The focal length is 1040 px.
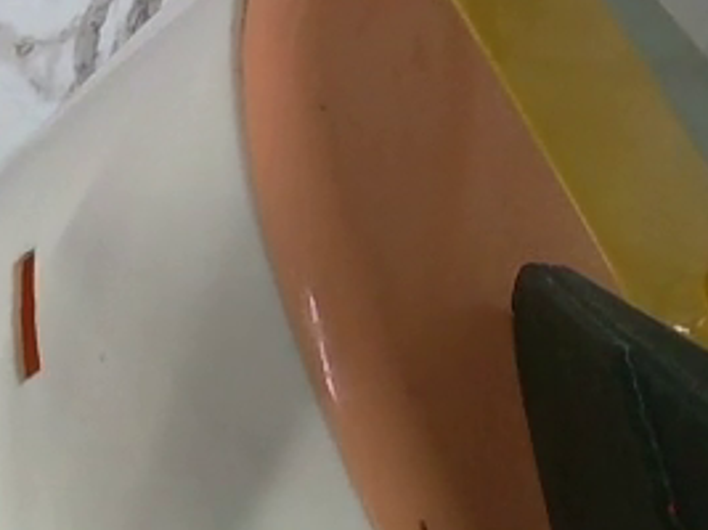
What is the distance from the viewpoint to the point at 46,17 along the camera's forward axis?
0.481m

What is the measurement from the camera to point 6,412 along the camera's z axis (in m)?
0.173

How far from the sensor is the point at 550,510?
14.0 centimetres

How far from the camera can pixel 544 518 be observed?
13.6 centimetres

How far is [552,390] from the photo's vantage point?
13.5 cm

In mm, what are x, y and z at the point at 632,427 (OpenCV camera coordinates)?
(28, 16, 109)

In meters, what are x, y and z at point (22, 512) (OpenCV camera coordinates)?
(-0.054, 0.040, 0.169)

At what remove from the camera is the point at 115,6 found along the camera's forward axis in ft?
1.499

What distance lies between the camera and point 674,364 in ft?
0.353

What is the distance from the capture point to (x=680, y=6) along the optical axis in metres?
0.337

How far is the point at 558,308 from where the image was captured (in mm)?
133
